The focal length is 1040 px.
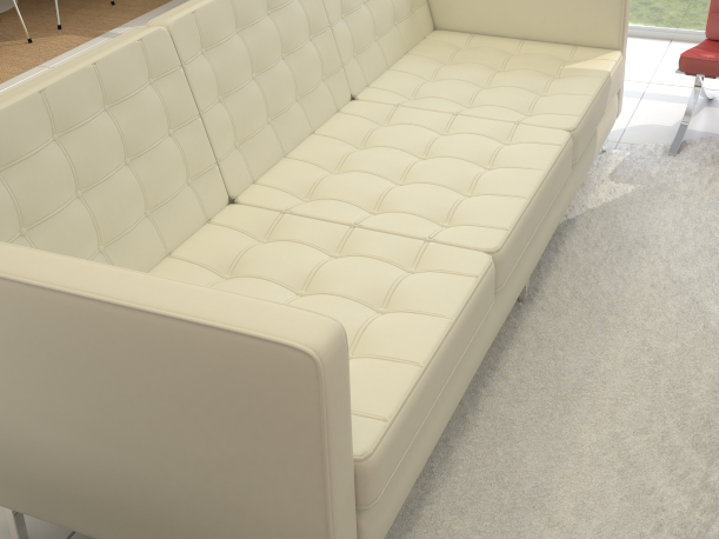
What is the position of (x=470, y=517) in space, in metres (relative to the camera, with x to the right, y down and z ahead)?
(0.24, 0.54, 2.36)

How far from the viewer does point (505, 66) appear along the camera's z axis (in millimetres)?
3626

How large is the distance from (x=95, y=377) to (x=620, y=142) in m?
2.73

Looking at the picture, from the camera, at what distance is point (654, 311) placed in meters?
3.02

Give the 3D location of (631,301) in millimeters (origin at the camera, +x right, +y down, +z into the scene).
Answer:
(792, 92, 3066)

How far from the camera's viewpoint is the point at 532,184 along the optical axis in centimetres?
279

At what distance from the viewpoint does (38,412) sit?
2.01 meters

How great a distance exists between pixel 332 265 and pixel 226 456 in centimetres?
71

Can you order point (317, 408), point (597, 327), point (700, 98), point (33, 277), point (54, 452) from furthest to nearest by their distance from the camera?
point (700, 98) → point (597, 327) → point (54, 452) → point (33, 277) → point (317, 408)

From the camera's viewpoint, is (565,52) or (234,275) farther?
(565,52)

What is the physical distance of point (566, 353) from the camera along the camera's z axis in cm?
287

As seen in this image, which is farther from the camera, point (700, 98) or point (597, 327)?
point (700, 98)

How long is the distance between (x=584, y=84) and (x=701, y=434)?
1323mm

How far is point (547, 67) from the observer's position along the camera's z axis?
141 inches

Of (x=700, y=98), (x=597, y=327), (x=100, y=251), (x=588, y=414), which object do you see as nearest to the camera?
(x=100, y=251)

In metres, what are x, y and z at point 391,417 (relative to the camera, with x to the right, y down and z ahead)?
(0.06, 0.27, 1.98)

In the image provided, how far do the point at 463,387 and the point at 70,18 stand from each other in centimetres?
426

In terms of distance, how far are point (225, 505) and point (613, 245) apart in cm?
186

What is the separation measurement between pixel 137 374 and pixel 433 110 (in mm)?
1690

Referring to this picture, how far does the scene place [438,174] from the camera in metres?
2.86

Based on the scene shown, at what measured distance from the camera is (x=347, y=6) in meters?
3.37

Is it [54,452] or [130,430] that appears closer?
[130,430]

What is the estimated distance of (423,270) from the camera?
2450mm
